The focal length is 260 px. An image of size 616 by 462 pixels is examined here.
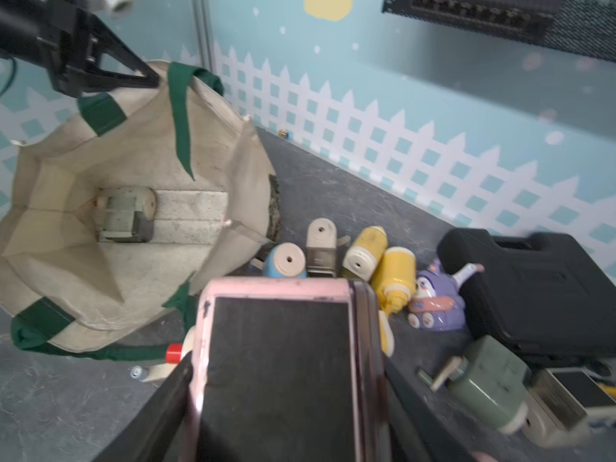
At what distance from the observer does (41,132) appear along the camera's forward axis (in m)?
0.488

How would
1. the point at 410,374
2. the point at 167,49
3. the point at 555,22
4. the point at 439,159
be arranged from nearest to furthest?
the point at 555,22 < the point at 410,374 < the point at 439,159 < the point at 167,49

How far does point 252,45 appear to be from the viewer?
0.655 m

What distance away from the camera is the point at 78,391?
0.306 metres

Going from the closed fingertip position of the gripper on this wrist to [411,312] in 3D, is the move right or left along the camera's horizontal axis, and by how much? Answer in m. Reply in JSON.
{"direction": "right", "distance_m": 0.163}

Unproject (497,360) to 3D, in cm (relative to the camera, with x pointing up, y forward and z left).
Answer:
(-15.4, 35.4, -24.0)

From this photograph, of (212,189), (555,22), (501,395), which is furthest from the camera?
(212,189)

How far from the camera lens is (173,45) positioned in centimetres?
65.3

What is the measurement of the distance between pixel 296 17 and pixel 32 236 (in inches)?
23.90

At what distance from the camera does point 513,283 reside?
428mm

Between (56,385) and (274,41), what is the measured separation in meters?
0.730

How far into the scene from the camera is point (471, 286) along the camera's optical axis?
0.432m

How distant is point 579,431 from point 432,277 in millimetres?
201

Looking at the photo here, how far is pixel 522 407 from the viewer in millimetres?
329

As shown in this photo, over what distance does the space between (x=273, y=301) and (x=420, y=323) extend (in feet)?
1.239

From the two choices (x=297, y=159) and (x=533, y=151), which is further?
(x=297, y=159)

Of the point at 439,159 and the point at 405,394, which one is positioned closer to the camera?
the point at 405,394

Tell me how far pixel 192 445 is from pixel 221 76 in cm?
89.6

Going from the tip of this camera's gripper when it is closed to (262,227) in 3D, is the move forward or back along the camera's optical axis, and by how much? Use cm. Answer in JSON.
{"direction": "forward", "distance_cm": 28.8}

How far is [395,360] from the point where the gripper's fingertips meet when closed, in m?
0.350

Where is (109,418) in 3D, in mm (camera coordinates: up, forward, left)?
(-211, 296, 240)

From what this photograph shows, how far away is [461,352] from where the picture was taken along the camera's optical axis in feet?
1.369

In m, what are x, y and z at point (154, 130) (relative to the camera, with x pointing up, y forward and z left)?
(0.141, 0.367, 0.231)

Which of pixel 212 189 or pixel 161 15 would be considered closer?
pixel 212 189

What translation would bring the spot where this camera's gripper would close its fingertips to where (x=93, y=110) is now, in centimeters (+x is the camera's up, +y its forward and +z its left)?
(17.3, 16.9, 23.0)

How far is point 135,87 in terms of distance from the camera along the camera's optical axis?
291 mm

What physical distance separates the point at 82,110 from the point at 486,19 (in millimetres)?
441
